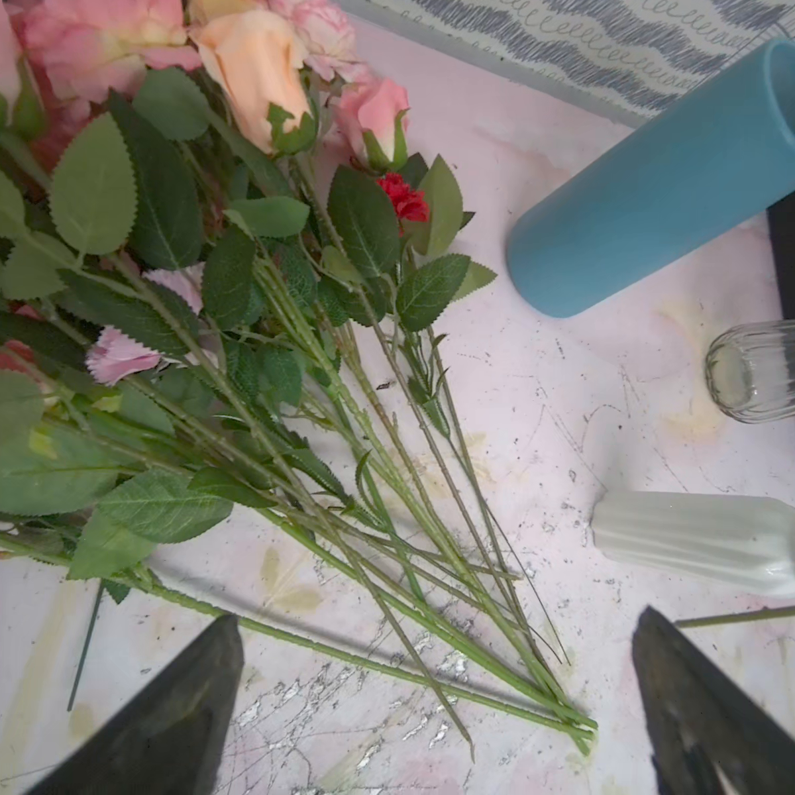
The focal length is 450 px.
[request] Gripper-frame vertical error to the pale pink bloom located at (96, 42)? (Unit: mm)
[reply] Up by 123 mm
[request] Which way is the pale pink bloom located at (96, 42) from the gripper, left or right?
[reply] Left
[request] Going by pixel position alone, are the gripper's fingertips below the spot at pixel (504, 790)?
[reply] No
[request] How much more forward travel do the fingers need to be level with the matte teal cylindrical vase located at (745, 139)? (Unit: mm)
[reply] 197 mm
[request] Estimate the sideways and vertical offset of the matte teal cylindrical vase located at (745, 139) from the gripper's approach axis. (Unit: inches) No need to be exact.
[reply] Right by 6 in and up by 4 in
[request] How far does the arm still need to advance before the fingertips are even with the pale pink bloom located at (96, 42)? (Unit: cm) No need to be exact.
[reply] 16 cm
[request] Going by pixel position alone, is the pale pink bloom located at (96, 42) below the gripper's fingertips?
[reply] No
